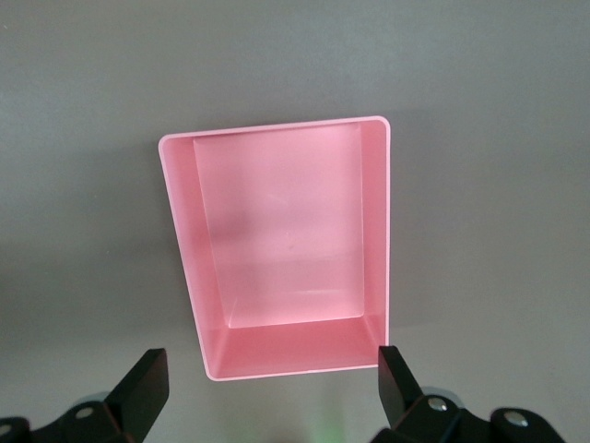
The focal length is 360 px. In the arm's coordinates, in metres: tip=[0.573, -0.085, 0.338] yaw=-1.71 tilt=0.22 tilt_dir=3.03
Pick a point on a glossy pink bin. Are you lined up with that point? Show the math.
Glossy pink bin: pixel (279, 205)
Going straight down, the gripper lands at: (284, 185)
Offset right in the image ≈ -0.007 m
Offset up in the image ≈ -0.027 m
Image right, in the arm's axes = (cos(yaw), sin(yaw)) = (cos(-1.71), sin(-1.71)) = (-0.139, -0.990)
Image up, in the arm's axes = (-sin(yaw), cos(yaw)) = (0.990, -0.139)
Move = offset right · image right + offset up · image up = -0.007 · (-0.139, -0.990) + (-0.027) · (0.990, -0.139) = (-0.026, 0.011) m
Target = tip + move = (0.573, -0.085) + (-0.026, 0.011) = (0.547, -0.074) m
Distance to move = √((-0.026)² + 0.011²) = 0.028 m
Lined up (within 0.02 m)? 0.028 ≥ 0.02, so no
